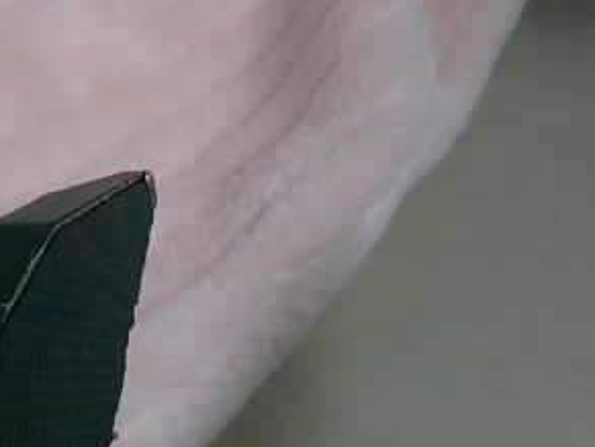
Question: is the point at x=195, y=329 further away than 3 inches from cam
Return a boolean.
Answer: True

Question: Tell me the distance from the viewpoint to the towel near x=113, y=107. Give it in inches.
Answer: 6.5

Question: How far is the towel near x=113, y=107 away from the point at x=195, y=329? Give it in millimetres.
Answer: 52

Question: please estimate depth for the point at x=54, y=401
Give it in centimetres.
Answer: 7.5

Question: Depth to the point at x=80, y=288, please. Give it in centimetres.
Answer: 8.1

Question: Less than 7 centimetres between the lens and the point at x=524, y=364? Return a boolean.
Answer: False

